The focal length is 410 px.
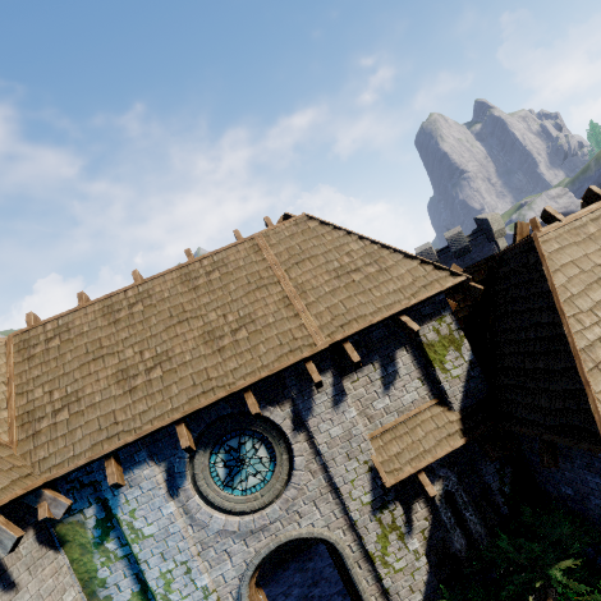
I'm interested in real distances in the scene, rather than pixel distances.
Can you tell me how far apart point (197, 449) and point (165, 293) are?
360cm

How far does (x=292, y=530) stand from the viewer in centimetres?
781

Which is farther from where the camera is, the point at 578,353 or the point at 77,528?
the point at 77,528

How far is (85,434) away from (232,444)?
104 inches

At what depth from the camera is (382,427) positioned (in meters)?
8.33

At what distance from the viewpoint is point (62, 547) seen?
7594 mm

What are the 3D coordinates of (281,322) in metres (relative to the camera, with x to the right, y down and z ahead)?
(-0.35, 0.50, 8.59)

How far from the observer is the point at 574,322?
6.45 metres

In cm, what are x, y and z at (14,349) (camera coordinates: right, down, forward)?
(-604, 111, 932)

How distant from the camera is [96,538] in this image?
7.66 meters

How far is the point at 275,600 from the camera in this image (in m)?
11.0

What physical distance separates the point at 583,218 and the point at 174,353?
8.70 m

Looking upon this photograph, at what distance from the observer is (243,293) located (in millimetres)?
9254

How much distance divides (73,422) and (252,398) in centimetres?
336

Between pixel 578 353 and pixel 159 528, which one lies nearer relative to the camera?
pixel 578 353

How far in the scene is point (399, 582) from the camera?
767 cm

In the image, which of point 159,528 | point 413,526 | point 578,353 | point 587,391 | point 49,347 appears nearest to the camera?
point 587,391

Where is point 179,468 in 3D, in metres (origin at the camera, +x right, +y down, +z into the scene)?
(-2.27, 3.24, 7.83)

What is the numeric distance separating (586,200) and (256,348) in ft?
25.9

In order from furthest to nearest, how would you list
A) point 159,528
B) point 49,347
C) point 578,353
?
point 49,347
point 159,528
point 578,353

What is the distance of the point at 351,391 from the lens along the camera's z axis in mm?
8432

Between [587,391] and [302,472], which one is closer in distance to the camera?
[587,391]

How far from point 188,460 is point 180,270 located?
4380 mm
